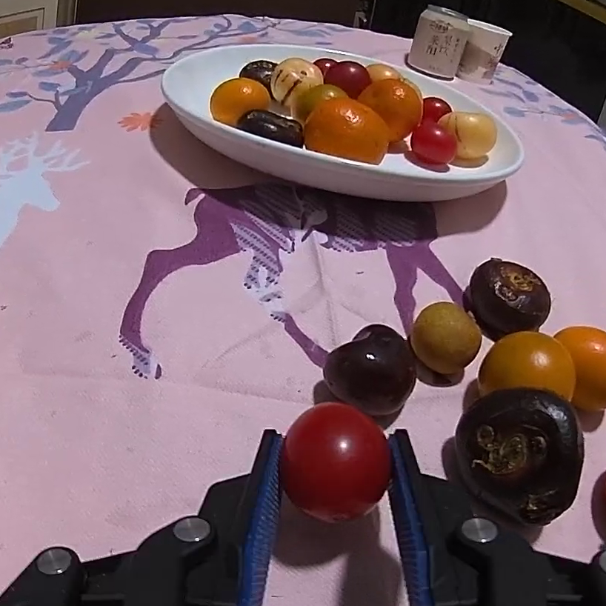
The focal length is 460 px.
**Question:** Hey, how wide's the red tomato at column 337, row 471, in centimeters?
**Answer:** 2.7

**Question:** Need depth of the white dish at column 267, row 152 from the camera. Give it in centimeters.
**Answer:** 20.4

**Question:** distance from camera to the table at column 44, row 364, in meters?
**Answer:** 0.141

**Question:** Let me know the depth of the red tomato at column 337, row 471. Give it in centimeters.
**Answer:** 10.3

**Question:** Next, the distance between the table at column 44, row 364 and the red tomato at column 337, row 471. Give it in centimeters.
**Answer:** 11.4

